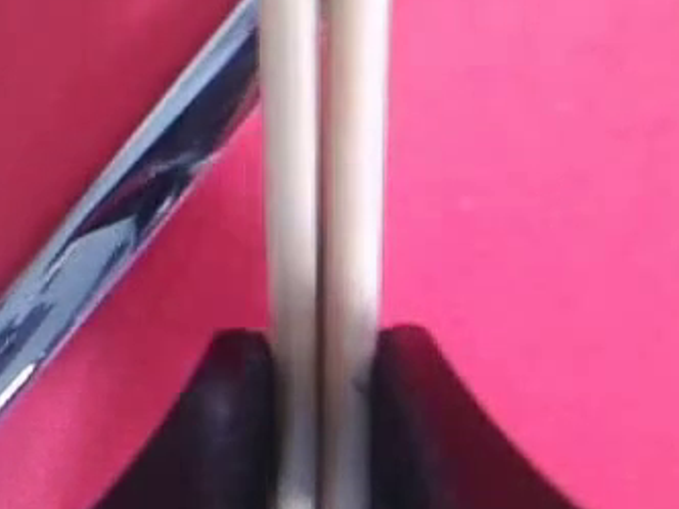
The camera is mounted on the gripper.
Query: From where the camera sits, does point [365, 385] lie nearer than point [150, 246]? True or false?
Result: True.
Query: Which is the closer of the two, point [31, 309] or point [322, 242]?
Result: point [322, 242]
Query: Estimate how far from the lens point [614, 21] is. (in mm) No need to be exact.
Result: 124
